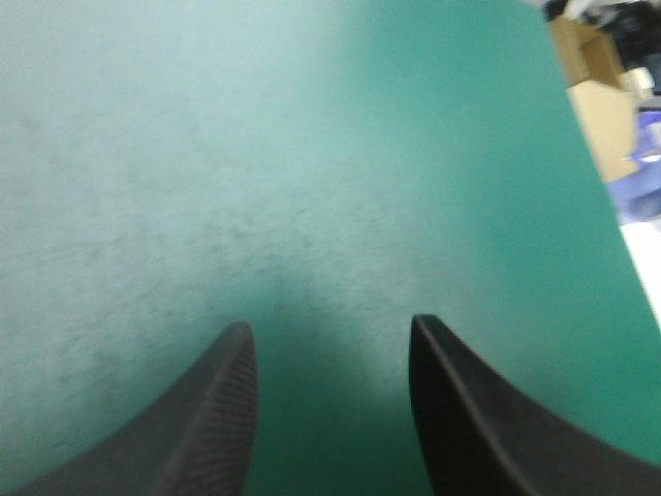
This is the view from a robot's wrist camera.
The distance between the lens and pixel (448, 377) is 3 in.
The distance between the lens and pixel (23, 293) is 10 in.
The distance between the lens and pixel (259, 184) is 15 in.
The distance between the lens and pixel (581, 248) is 26 in.
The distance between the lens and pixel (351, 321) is 15 in.
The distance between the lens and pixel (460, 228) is 20 in.
